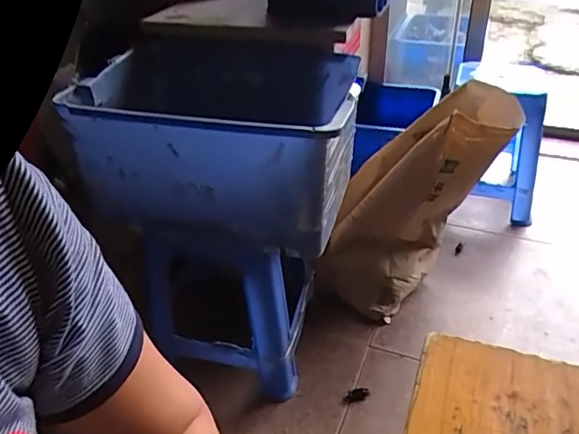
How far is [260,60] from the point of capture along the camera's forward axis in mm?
1029

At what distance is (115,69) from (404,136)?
71.9 cm

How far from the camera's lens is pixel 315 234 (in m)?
0.89

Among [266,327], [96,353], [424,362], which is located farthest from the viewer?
[266,327]

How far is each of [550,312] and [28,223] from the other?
5.046 feet

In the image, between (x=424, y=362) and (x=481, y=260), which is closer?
(x=424, y=362)

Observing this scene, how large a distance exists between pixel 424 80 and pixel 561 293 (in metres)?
1.02

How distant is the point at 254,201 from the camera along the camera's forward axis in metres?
0.88

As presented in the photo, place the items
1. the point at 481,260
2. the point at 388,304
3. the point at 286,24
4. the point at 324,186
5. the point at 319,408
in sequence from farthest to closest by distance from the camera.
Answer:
the point at 481,260, the point at 388,304, the point at 319,408, the point at 286,24, the point at 324,186

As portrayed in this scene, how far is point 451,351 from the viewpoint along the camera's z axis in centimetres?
37.1

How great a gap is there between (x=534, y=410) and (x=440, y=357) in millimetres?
66

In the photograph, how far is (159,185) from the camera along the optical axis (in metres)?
0.89

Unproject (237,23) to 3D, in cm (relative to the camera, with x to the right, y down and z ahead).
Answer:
(-9.9, -37.1, 98.9)

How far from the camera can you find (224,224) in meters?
0.93

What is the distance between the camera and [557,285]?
1.50m

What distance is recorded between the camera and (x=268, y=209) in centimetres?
88.8

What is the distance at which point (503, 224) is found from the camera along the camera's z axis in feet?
5.70

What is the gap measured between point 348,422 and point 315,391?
115mm

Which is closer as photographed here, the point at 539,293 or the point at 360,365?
the point at 360,365

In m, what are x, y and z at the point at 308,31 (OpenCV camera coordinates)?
(0.035, -0.341, 0.950)

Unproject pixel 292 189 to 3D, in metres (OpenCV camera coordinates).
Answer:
(0.005, -0.045, 0.846)

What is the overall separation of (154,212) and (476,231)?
3.810 ft

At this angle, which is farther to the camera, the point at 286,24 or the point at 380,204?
the point at 380,204
